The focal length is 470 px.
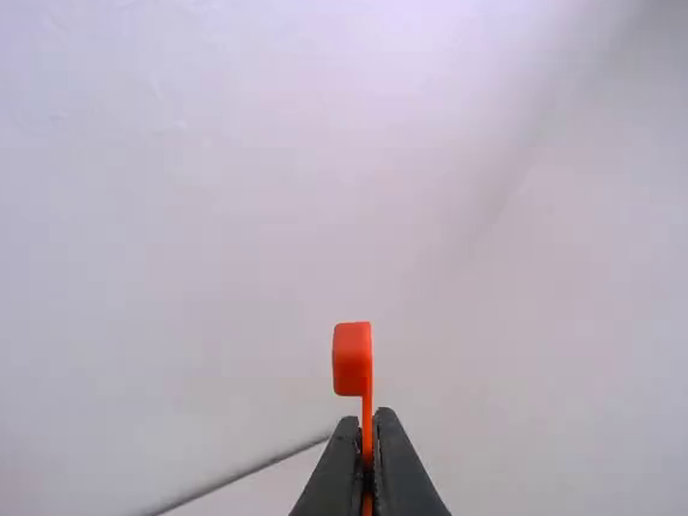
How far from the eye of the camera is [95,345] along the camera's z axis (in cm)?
42.7

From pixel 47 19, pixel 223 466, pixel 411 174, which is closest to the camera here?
pixel 47 19

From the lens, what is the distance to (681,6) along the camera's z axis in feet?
2.564

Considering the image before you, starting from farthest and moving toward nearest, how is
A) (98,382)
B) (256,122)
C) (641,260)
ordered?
(641,260) → (98,382) → (256,122)

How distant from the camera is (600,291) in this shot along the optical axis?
821 mm

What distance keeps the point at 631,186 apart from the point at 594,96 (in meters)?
0.184

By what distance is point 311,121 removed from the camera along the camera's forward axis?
17.68 inches

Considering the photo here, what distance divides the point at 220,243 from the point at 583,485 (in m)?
0.782

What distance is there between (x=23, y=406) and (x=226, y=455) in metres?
0.358

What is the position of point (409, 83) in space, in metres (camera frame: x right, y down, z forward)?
(0.073, -0.194, 0.518)

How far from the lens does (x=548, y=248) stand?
87.6cm

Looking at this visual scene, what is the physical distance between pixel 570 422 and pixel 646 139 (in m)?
0.526

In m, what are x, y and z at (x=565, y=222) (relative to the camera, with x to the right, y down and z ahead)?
(0.418, -0.068, 0.862)

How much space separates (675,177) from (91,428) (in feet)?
3.040

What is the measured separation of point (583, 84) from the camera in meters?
0.843

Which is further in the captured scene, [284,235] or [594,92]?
[594,92]

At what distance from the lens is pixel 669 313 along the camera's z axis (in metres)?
0.759

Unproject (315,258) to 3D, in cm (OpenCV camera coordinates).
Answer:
(-3.5, 0.0, 58.3)

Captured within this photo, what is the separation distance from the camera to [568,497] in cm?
82.5

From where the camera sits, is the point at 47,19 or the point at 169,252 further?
the point at 169,252

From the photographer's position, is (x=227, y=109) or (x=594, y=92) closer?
(x=227, y=109)

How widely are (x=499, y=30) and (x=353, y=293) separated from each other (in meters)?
0.403

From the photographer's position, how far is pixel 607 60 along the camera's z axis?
0.839 meters
